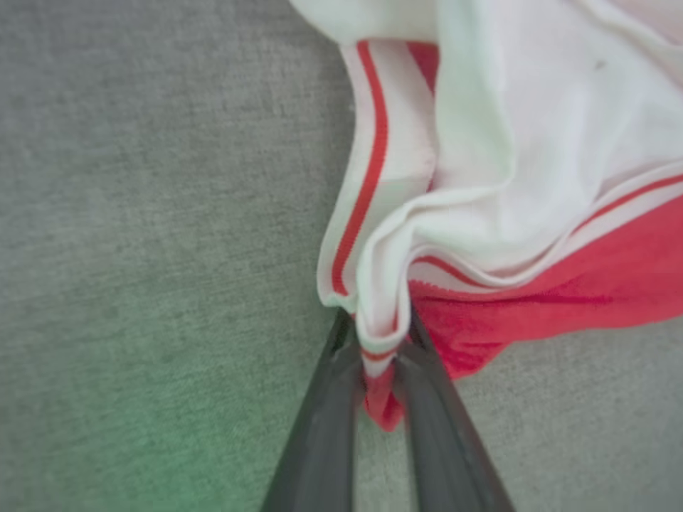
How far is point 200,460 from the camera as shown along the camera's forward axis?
9.4cm

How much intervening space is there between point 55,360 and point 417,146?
99 mm

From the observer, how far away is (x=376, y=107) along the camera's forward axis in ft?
0.26

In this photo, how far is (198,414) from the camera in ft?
0.30

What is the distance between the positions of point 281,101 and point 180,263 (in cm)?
4.7

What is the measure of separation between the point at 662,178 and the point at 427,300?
8.4 centimetres

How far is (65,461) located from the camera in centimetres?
9.0

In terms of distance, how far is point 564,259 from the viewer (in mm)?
94

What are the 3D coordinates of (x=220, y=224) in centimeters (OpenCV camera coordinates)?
(-2.9, -0.8, 8.9)

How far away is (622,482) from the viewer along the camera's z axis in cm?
11.8

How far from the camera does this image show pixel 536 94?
8.3 centimetres

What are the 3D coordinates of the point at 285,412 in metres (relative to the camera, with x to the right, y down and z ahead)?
(-0.015, 0.041, 0.095)

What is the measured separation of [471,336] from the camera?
0.305 ft

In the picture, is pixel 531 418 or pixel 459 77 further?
pixel 531 418

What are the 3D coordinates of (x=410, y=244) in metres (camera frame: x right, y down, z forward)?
(0.016, -0.003, 0.081)

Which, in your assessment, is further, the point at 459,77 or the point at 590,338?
the point at 590,338

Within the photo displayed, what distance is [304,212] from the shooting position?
0.09 metres

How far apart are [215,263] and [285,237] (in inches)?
0.70

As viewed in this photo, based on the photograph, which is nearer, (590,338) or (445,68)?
(445,68)

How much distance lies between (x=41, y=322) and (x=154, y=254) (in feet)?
0.10

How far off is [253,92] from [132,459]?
0.315 feet
